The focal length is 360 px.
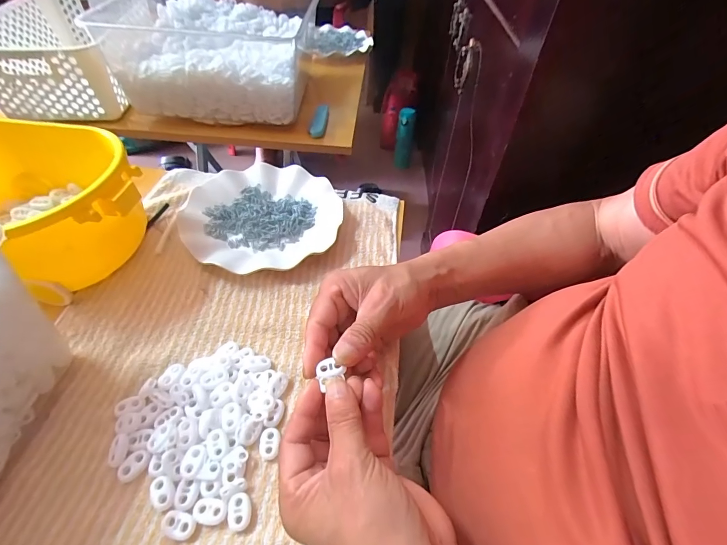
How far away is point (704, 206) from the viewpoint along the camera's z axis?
0.22 m

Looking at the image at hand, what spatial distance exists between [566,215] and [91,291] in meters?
0.50

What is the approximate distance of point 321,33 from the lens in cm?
86.5

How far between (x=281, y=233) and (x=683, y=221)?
0.36 metres

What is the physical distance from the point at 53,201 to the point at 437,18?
3.905 feet

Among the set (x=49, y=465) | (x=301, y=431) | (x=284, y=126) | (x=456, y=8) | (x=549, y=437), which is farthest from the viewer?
(x=456, y=8)

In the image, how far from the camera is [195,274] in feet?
1.26

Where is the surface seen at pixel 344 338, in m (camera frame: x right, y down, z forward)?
(-0.015, 0.050, 0.272)

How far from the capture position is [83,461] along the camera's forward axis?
0.891 ft

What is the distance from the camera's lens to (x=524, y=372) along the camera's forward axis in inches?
10.01

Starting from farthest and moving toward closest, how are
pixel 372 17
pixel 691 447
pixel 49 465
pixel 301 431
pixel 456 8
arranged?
pixel 372 17
pixel 456 8
pixel 49 465
pixel 301 431
pixel 691 447

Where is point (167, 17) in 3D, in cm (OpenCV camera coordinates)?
(-34.7, -45.3, 64.0)

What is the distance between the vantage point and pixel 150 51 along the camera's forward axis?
22.68 inches

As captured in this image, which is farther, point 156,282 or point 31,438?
point 156,282

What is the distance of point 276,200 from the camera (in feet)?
1.53

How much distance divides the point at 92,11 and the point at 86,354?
70.3 cm

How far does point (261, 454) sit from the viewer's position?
0.27 metres

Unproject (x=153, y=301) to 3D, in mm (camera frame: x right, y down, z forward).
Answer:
(-215, 29, 367)

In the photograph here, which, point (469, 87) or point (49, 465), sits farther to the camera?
point (469, 87)

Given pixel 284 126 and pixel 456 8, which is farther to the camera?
pixel 456 8

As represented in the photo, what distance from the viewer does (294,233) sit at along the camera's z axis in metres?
0.42

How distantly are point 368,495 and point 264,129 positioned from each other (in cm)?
54.6
